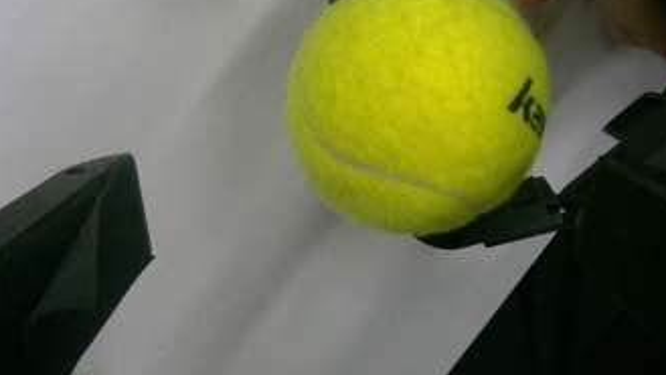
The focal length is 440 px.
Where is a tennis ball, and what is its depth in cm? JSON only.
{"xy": [420, 84], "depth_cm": 9.1}
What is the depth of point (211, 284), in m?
0.189
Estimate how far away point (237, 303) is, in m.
0.191
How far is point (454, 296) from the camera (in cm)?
20.2
